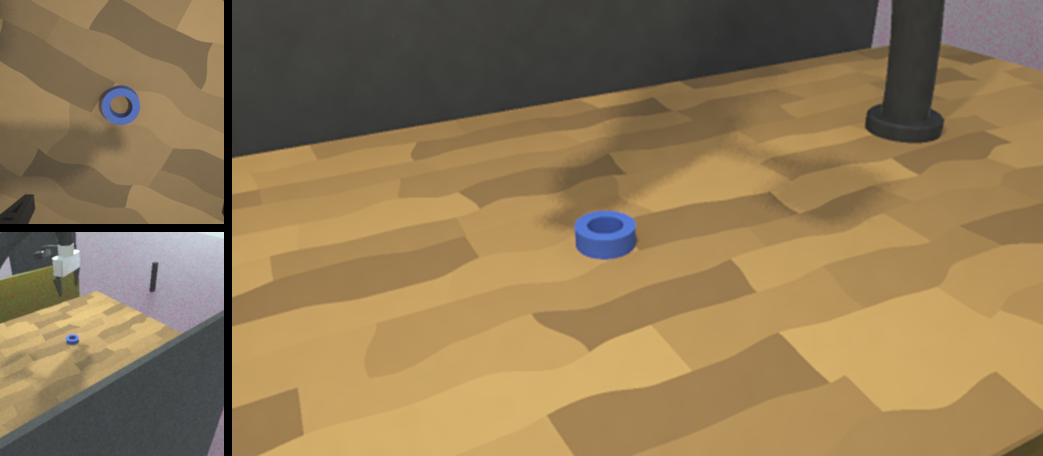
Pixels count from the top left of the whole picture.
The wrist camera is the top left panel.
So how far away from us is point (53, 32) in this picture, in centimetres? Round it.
About 32 centimetres from the camera.
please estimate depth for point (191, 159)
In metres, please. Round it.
Maybe 0.38 metres.
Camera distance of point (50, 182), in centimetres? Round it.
Approximately 40 centimetres.
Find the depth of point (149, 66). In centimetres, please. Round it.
Looks like 33 centimetres.
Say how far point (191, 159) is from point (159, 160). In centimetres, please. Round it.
It's about 5 centimetres.
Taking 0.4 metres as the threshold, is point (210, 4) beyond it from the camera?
no
